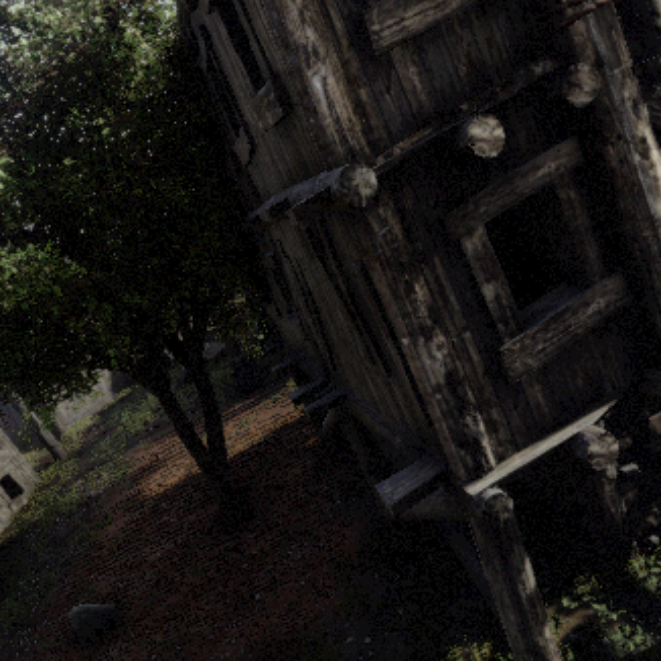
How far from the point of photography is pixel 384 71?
524cm

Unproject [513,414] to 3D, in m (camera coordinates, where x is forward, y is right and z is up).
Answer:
(5.69, 1.60, -0.76)

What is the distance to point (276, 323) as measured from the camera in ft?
46.5

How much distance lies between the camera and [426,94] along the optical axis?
533 cm

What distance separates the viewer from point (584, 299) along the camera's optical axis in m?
5.72

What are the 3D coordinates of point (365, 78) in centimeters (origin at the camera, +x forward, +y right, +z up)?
(521, 27, 192)

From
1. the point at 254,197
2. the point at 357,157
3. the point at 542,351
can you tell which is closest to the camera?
the point at 357,157

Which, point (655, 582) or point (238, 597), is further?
point (238, 597)

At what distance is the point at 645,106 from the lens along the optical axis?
5.59 meters

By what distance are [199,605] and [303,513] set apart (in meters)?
2.76

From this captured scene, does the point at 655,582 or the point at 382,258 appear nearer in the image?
the point at 382,258

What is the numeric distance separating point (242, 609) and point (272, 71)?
30.3 ft

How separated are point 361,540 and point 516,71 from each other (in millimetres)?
8185

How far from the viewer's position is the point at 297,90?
517 cm

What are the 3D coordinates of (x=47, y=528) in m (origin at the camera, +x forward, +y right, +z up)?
(18.76, -8.48, -5.97)

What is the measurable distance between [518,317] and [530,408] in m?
0.83

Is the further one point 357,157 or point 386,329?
point 386,329

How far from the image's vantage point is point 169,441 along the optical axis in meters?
21.4

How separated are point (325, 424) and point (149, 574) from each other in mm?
5358

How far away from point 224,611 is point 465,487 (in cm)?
779

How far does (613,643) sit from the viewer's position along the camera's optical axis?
758 centimetres

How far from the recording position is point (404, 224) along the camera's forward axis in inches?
211

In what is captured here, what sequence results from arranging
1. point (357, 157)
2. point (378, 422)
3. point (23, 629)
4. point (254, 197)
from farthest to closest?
point (23, 629) → point (254, 197) → point (378, 422) → point (357, 157)
